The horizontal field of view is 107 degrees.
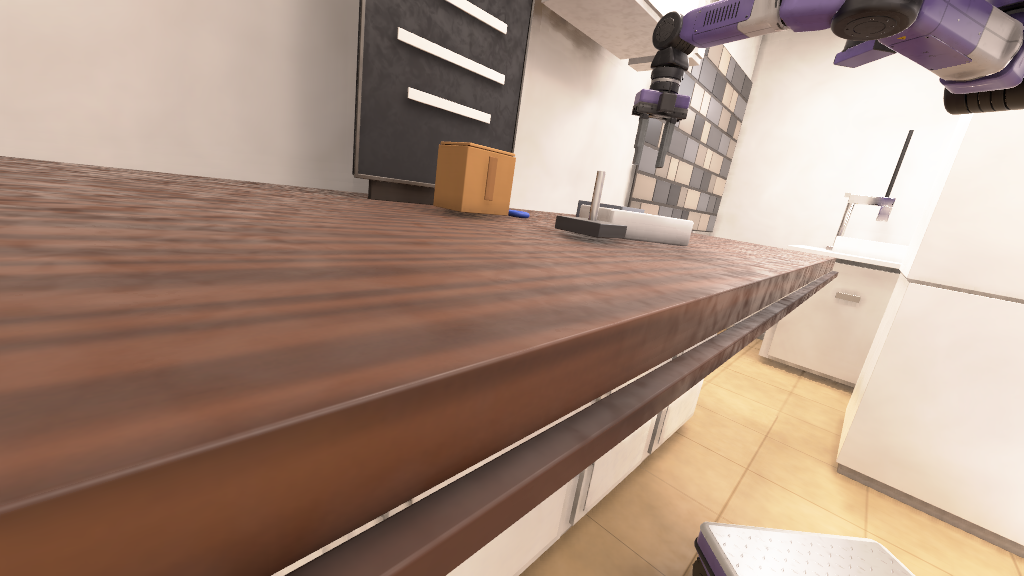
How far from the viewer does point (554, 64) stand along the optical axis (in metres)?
1.649

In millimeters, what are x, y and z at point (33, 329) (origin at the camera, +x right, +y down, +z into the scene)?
(-159, 14, 127)

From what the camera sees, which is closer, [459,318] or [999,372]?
[459,318]

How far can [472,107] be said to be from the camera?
3.377 feet

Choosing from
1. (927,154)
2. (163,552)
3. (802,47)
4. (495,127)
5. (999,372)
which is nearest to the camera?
(163,552)

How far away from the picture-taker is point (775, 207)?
11.008 feet

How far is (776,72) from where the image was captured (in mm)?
3275

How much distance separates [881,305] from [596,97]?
220.3cm

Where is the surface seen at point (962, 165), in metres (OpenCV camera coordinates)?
(1.585, -0.431, 1.352)

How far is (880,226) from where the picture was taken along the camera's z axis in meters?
2.912

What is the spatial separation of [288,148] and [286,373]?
3.692 ft

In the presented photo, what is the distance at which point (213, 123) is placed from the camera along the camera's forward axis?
2.985ft

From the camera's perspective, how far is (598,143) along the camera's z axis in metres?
2.032

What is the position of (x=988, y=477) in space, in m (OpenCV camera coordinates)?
(1.685, 0.670, 1.358)

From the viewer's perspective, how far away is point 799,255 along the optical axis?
1.235 meters

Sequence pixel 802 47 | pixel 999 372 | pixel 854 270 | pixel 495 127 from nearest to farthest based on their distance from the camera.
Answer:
pixel 495 127 → pixel 999 372 → pixel 854 270 → pixel 802 47

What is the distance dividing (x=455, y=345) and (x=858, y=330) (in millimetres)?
3232

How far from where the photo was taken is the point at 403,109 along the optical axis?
896mm

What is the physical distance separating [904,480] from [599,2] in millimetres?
2132

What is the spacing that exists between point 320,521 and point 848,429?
219.0 cm

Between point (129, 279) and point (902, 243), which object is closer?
point (129, 279)

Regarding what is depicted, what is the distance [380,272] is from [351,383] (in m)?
0.152

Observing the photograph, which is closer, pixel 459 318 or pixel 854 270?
pixel 459 318
